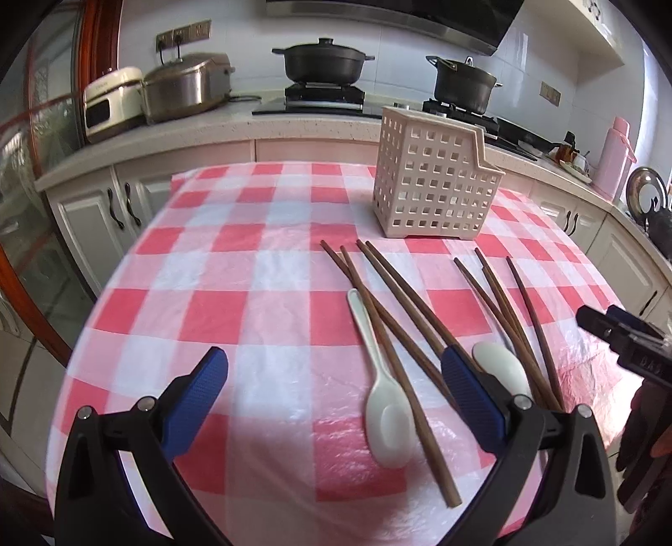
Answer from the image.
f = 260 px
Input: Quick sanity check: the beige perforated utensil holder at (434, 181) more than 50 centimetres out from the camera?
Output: no
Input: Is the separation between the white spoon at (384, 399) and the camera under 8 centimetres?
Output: no
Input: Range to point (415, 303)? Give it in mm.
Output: about 230 millimetres
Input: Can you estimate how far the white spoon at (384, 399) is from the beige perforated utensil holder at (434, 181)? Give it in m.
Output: about 0.227 metres
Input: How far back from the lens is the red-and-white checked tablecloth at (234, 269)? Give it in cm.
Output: about 24.7 centimetres
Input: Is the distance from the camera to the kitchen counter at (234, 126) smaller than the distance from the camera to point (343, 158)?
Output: yes
